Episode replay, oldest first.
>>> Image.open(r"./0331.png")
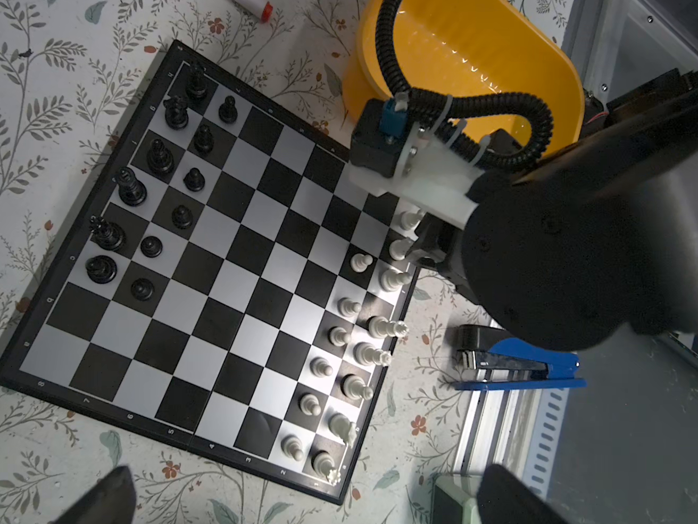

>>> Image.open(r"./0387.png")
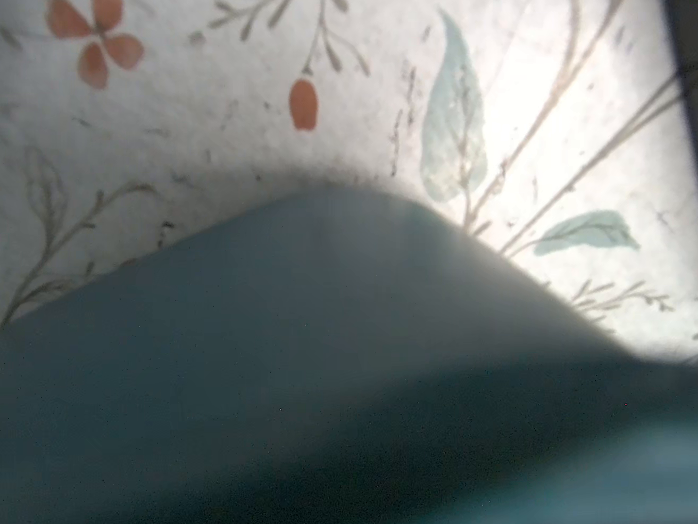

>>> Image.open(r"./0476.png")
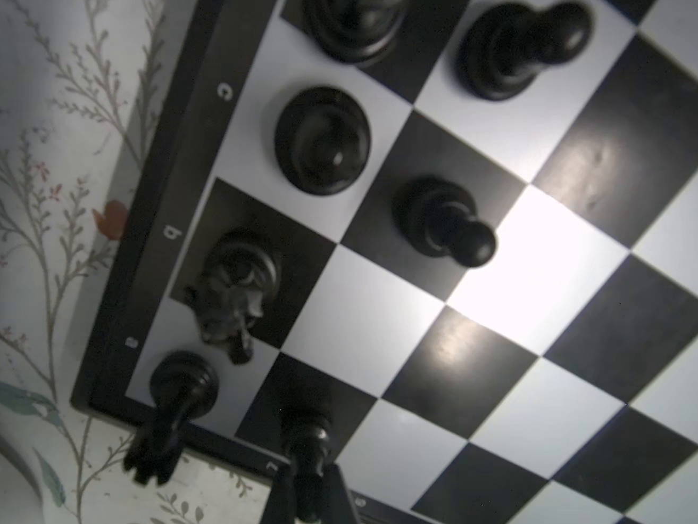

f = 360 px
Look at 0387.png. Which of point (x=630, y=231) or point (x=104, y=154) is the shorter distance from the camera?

Going with point (x=104, y=154).

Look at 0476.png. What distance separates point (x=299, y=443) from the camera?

9.6 cm, roughly.

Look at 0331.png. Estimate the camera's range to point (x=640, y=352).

The camera is 50.5 cm from point (x=640, y=352).

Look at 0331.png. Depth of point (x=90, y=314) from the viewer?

About 24.2 cm from the camera.

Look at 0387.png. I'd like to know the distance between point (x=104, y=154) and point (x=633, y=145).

Close to 10.8 cm.

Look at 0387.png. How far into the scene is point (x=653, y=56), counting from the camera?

Roughly 7.7 cm.

